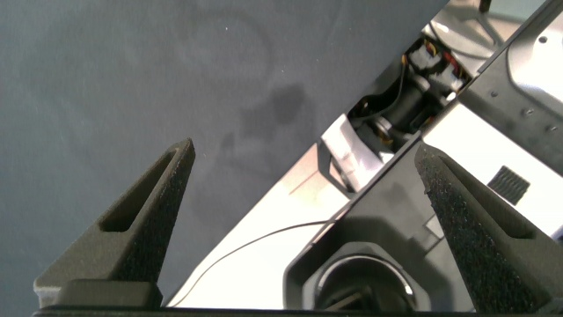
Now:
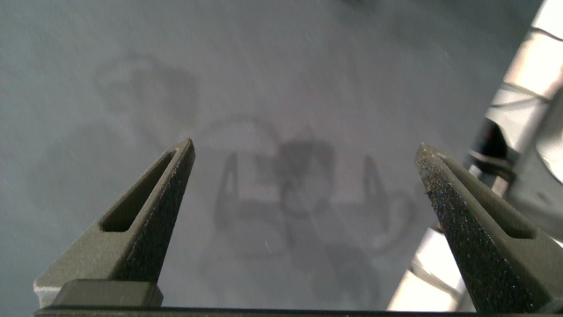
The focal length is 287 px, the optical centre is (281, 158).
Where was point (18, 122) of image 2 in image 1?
out of view
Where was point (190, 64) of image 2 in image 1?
out of view
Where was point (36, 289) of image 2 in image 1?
on the gripper
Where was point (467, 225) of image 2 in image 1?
on the gripper
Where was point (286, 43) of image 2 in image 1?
out of view
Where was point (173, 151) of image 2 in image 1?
on the gripper
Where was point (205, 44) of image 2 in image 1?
out of view
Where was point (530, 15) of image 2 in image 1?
out of view
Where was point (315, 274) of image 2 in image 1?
[267, 77]
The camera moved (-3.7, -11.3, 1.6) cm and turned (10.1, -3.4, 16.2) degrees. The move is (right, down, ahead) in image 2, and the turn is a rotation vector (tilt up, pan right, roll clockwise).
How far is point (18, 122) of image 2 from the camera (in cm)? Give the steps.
Match in image 1: out of view, so can't triangulate
Depth ≈ 21.4 cm
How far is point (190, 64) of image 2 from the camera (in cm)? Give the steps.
Match in image 1: out of view, so can't triangulate
Depth ≈ 21.8 cm
